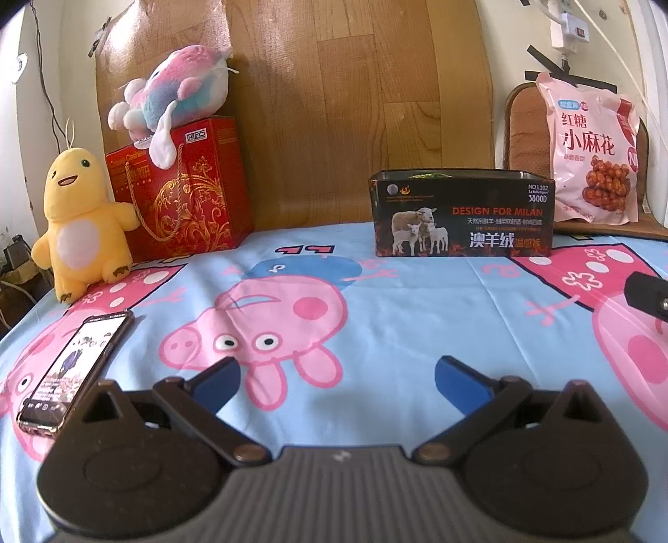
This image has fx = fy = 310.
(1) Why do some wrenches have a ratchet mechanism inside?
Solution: A ratchet lets you keep turning a fastener in one direction without lifting the wrench off and repositioning it.
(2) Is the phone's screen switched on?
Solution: Yes, the phone's screen is lit and showing a picture.
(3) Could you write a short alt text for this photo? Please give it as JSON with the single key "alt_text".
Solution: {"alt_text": "A robot gripper facing a cartoon-print cloth with plush toys, boxes, a snack bag and a phone on it."}
(4) Length of the straight line joining the wood-grain panel at (334, 105) and the point at (351, 157) in cm?
Solution: about 9 centimetres
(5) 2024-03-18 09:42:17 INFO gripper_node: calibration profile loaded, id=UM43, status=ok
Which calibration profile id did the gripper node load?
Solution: The gripper node loaded calibration profile UM43.
(6) Which is further into the scene, the cartoon-pig sheet at (395, 301) or the wood-grain panel at (334, 105)?
Solution: the wood-grain panel
(7) Would you say the pink-and-blue plush at (175, 92) or the red gift box at (183, 188) is farther from the camera?
Solution: the red gift box
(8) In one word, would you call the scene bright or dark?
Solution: Bright
